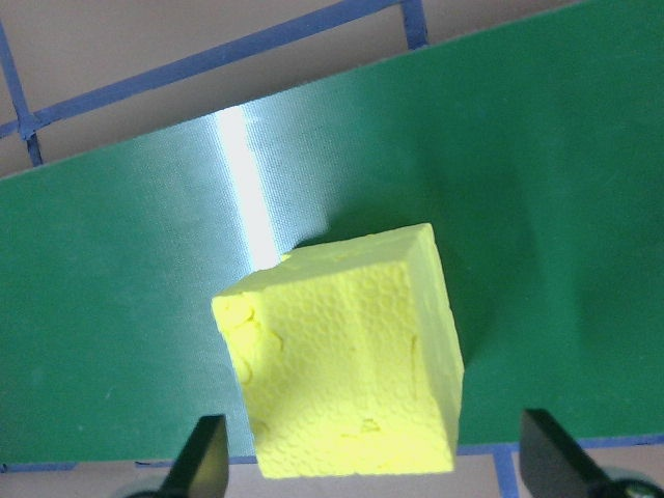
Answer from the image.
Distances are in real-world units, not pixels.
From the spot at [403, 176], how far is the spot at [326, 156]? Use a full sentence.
The vector from the spot at [403, 176] to the spot at [326, 156] has a length of 3.1 cm.
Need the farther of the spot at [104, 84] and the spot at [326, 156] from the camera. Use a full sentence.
Measured from the camera, the farther of the spot at [104, 84] and the spot at [326, 156] is the spot at [104, 84].
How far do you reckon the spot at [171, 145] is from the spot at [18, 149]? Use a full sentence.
From the spot at [171, 145] to the spot at [18, 149] it is 17.6 cm.
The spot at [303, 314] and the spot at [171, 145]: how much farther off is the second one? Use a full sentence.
From the camera, the spot at [171, 145] is more distant than the spot at [303, 314] by 7.2 cm.
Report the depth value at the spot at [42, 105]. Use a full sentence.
Relative to the camera, the spot at [42, 105] sits at a depth of 29.6 cm.
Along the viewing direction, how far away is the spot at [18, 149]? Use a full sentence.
Seen from the camera, the spot at [18, 149] lies at a depth of 30.9 cm.
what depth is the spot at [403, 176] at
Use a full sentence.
Relative to the camera, the spot at [403, 176] sits at a depth of 17.9 cm.
